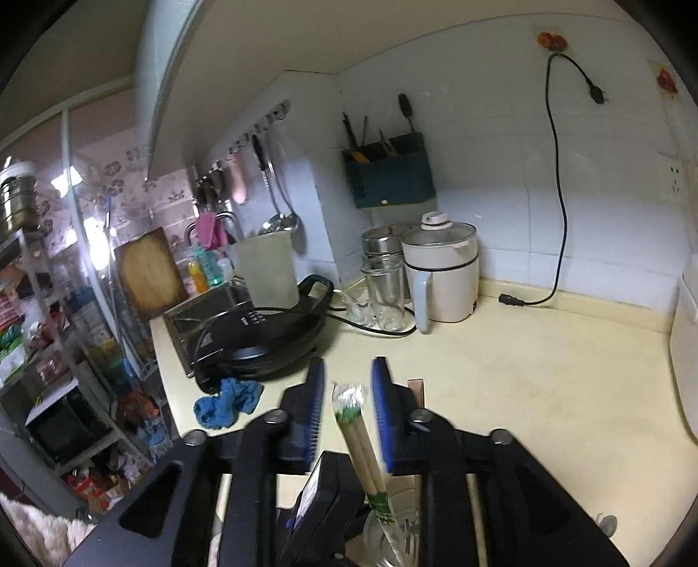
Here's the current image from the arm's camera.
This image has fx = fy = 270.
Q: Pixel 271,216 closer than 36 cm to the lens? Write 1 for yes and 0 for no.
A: 0
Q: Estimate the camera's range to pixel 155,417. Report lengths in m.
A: 1.172 m
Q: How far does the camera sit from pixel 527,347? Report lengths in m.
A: 0.415 m
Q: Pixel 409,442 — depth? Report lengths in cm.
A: 8.0 cm
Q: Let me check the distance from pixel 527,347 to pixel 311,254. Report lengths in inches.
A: 23.8 in
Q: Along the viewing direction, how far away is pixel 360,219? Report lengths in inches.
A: 28.7 in
